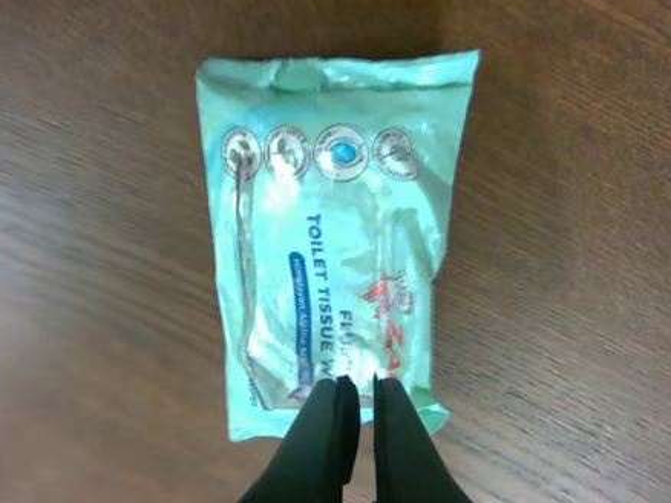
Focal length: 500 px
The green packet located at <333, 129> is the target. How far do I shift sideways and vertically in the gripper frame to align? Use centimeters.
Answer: Left 0.5 centimeters, then up 4.1 centimeters.
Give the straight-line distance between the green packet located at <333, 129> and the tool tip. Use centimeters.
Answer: 6.6 centimeters.
